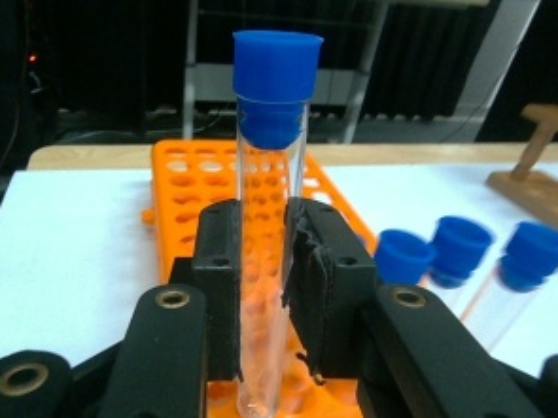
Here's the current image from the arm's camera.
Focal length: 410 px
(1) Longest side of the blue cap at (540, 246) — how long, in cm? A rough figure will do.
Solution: 2
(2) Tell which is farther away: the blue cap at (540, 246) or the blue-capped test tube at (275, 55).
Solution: blue cap
